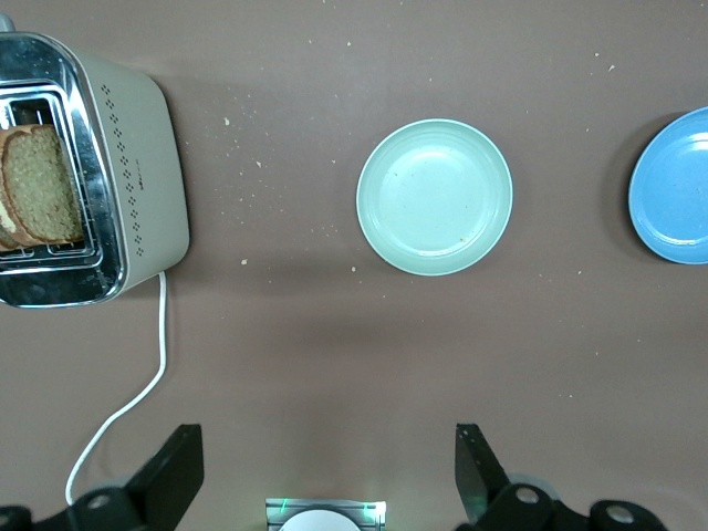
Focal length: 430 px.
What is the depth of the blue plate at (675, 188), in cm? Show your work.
Real size: about 17.1 cm
Edges: (667, 125), (667, 259)
Size in the image = 259 - 125 = 134 px
Depth = focal length * real size / size in the image = 430 * 17.1 / 134 = 54.9 cm
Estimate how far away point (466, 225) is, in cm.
56.8
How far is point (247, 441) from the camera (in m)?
0.667
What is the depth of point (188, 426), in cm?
14.7
